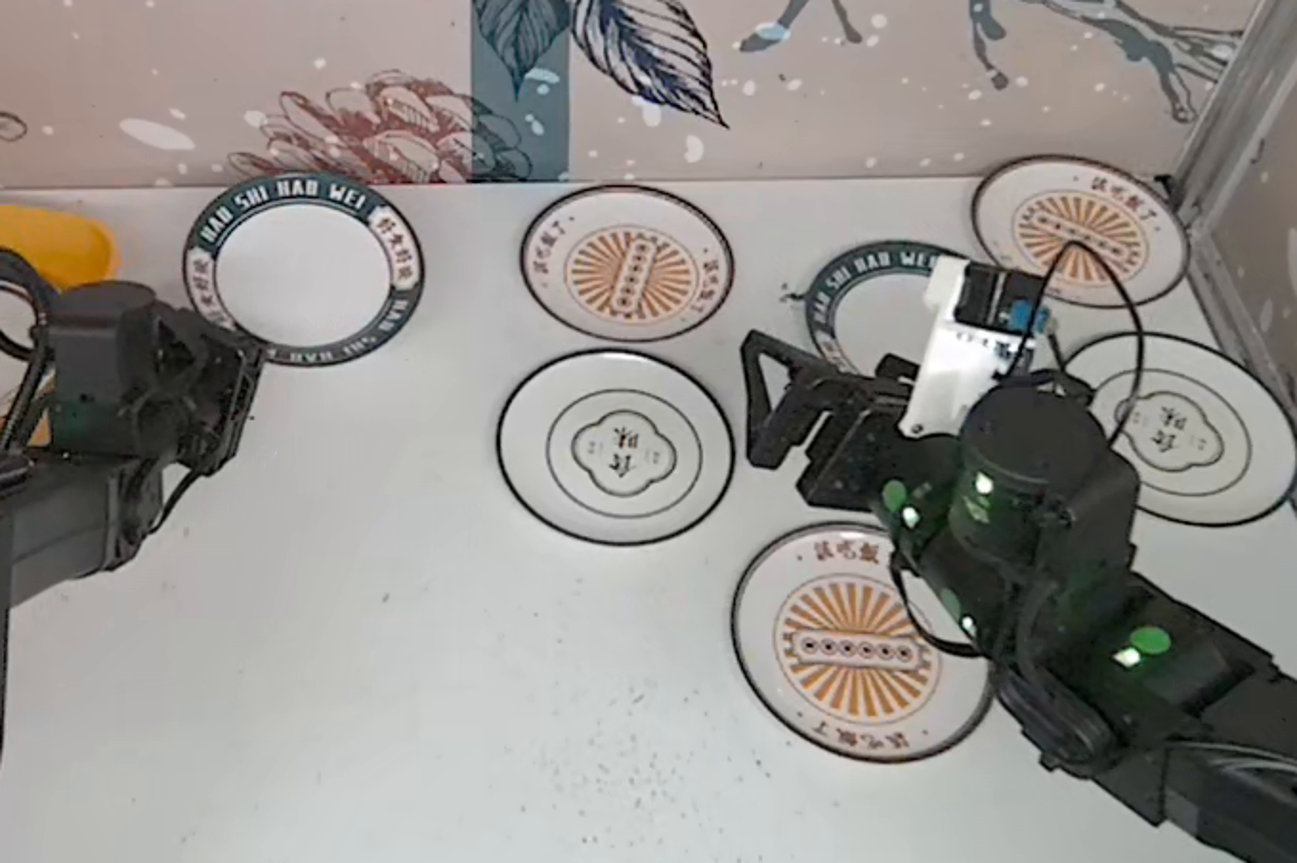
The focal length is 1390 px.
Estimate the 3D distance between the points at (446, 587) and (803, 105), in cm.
53.4
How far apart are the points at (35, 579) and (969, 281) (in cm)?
46.7
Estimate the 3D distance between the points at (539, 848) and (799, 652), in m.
0.222
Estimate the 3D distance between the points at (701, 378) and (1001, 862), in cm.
39.8
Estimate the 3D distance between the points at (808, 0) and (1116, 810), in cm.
72.1
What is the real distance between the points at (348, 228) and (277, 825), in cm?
43.4
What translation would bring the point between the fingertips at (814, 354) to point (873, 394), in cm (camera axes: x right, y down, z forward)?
0.3, 1.7, -10.4
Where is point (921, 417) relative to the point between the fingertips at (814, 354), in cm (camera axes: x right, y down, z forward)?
2.8, 2.8, -9.9
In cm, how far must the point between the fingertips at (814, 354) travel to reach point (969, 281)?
12.5
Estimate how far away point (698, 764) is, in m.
0.901
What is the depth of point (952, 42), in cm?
116.2
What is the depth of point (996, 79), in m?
1.193
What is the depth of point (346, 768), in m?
0.903
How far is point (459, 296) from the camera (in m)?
1.161
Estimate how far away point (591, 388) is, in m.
1.087
